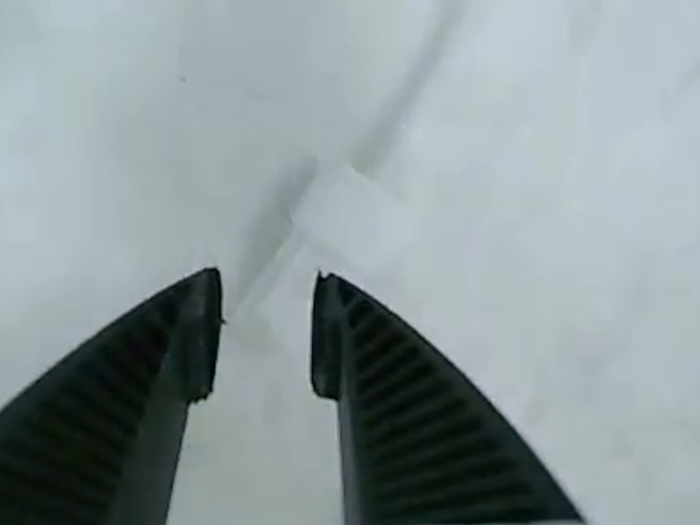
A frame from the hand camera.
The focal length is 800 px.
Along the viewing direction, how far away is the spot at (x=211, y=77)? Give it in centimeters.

19.7 centimeters.

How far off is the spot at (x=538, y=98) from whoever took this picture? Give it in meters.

0.182 meters.

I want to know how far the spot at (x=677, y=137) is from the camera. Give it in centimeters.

17.5 centimeters.

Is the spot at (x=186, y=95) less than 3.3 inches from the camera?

No.

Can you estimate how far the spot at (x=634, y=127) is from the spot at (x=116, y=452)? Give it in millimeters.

135 millimeters.

